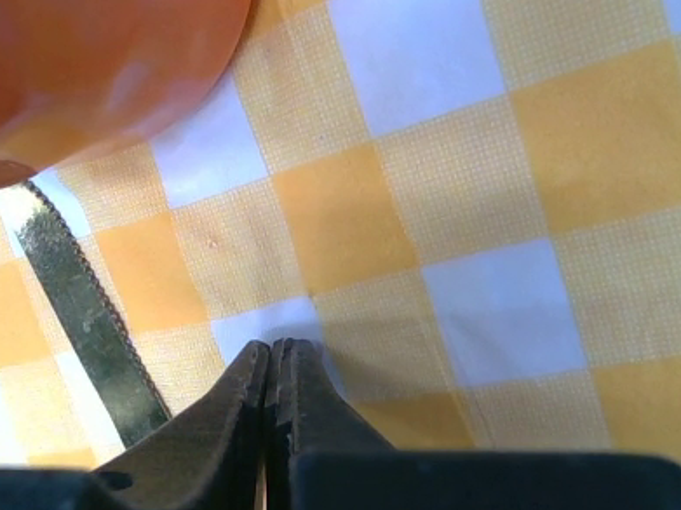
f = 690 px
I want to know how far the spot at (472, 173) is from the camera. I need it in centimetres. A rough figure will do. 13 centimetres.
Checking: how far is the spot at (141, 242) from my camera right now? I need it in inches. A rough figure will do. 6 inches.
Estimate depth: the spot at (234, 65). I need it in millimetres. 137 millimetres.
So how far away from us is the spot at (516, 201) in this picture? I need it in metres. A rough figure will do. 0.12 metres.
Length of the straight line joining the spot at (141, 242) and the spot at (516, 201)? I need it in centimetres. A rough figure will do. 8 centimetres.
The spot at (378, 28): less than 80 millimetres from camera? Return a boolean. False
